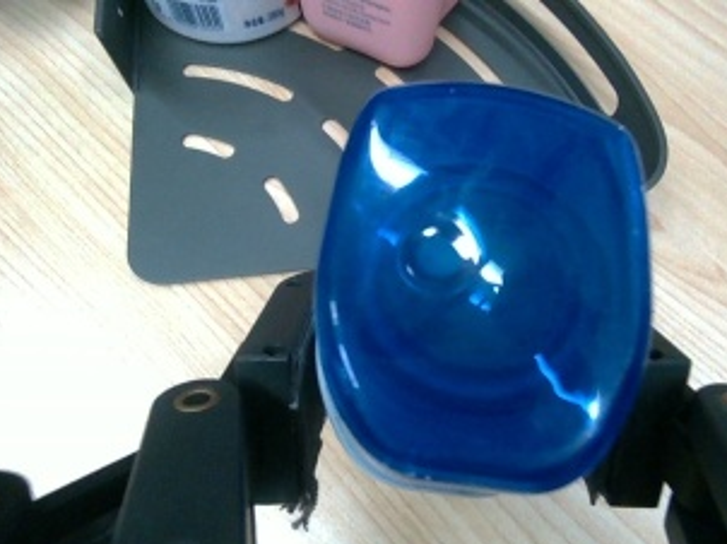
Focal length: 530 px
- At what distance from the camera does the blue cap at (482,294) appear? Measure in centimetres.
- 7.1 cm.
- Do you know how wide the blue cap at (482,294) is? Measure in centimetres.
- 4.5 cm.
